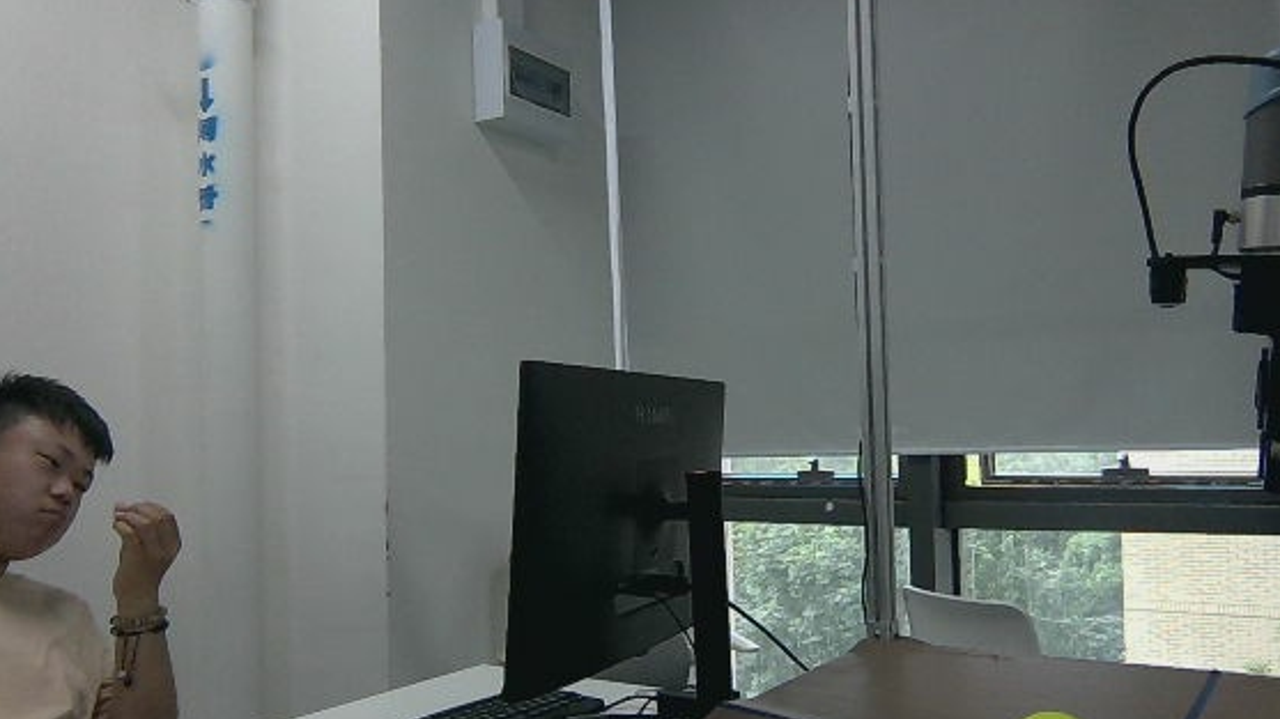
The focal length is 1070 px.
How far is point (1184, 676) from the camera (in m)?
1.148
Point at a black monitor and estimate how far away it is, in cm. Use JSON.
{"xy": [617, 568], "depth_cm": 114.2}
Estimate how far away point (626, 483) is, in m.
1.161
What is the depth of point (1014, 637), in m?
1.973
